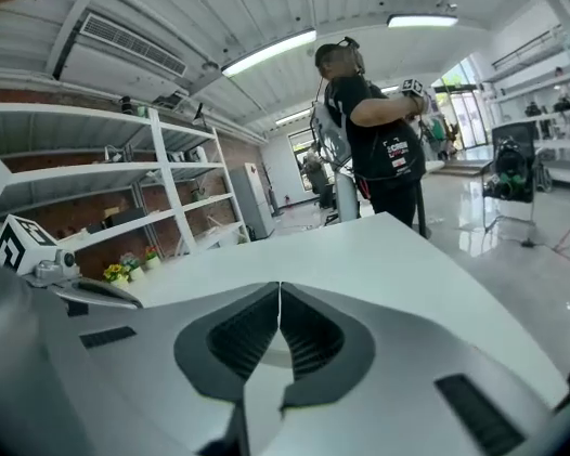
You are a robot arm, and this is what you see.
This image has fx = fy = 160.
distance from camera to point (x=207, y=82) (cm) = 165.7
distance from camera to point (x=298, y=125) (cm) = 450.2
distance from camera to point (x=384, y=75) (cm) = 242.8
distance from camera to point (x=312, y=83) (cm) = 266.1
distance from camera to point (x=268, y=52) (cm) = 121.0
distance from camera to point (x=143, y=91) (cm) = 112.6
